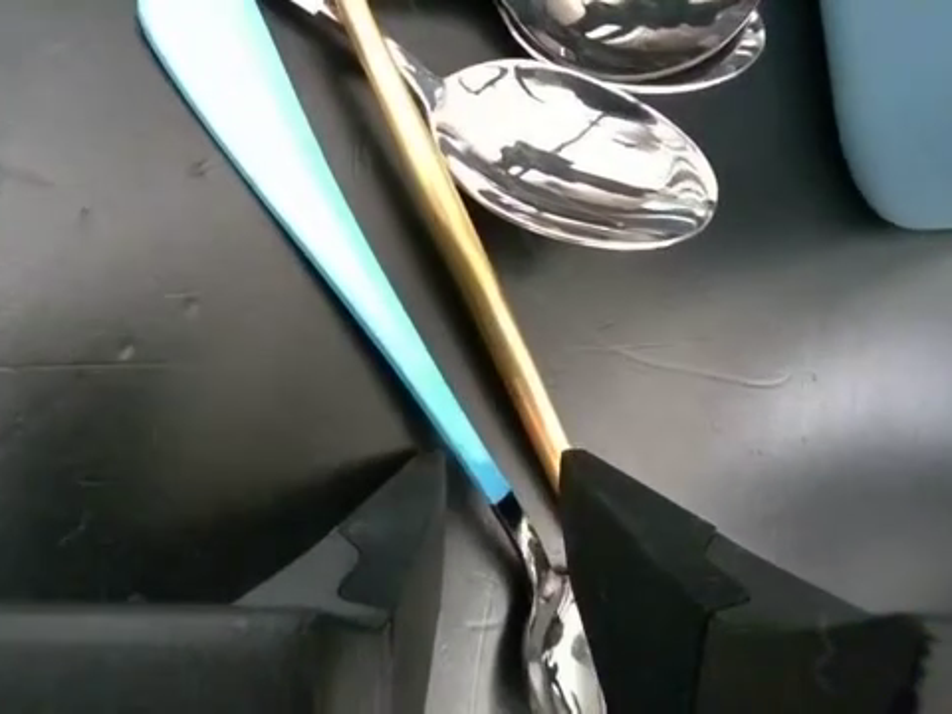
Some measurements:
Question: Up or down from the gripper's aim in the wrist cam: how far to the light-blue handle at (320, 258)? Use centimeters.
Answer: 3.7 up

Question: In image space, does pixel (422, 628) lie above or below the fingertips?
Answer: below

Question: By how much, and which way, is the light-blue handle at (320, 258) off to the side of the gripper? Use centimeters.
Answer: 2.8 left

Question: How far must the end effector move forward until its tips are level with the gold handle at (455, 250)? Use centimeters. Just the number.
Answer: 0.7

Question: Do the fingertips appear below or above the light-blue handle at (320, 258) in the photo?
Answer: below

